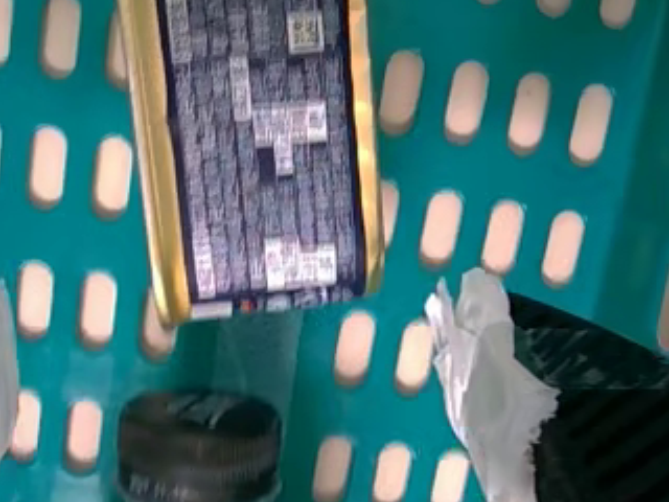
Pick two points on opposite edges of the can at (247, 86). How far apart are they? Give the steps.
True size ≈ 4.9 cm
Endpoints: (133, 98), (368, 74)
Apparent size = √((368 - 133)² + (98 - 74)²) = 236 px
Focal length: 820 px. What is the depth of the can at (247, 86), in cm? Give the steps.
Distance from the camera = focal length · true size / apparent size = 820 · 4.9 / 236 = 17.0 cm
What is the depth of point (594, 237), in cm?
23.0
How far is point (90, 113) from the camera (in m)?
0.216
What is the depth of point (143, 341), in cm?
23.0
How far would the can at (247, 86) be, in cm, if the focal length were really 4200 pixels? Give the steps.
Distance from the camera = focal length · true size / apparent size = 4200 · 4.9 / 236 = 87.2 cm
